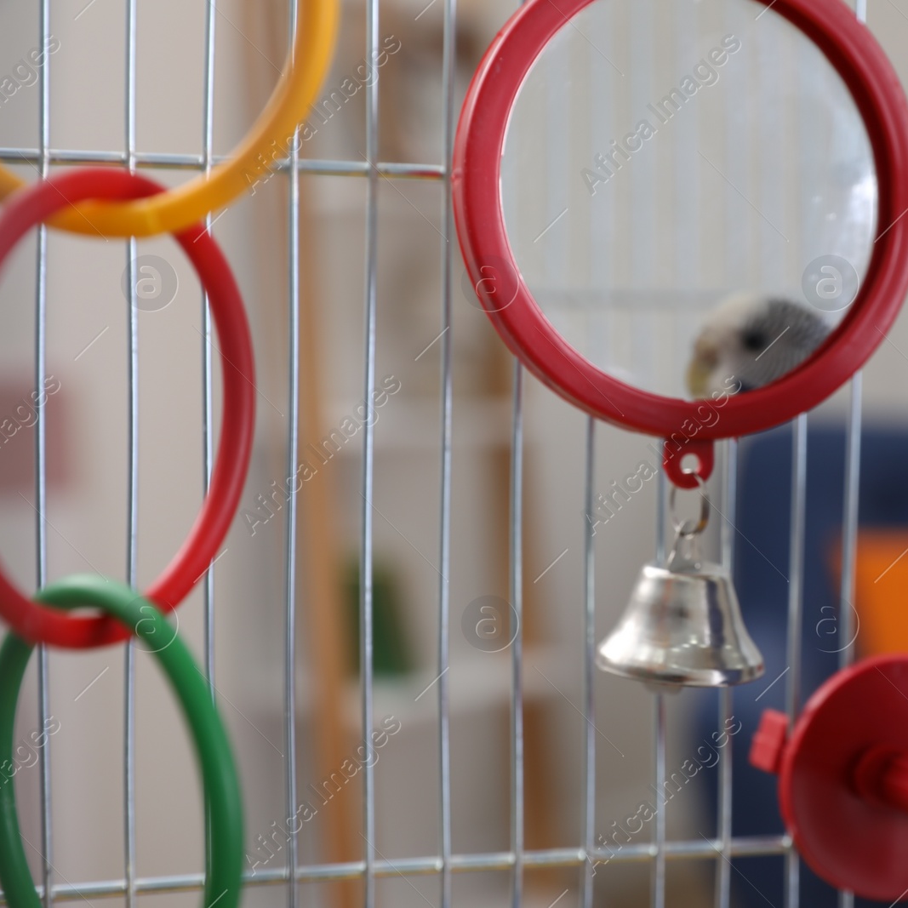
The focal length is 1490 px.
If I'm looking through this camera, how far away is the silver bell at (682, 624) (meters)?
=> 0.239 m.
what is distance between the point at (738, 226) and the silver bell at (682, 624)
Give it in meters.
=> 0.065 m.
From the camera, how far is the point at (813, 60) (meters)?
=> 0.243 m.
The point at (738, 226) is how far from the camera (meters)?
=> 0.242 m.
